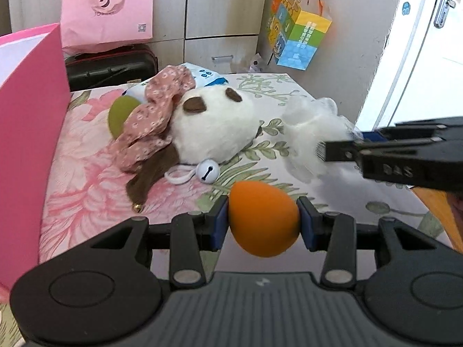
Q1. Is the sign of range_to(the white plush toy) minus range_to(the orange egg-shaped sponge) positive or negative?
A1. Positive.

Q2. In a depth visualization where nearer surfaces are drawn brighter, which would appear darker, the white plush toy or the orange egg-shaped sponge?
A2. The white plush toy.

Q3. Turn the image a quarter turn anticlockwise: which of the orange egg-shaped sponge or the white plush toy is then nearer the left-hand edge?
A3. The white plush toy.

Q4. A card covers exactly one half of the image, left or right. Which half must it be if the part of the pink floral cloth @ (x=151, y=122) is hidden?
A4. Left.

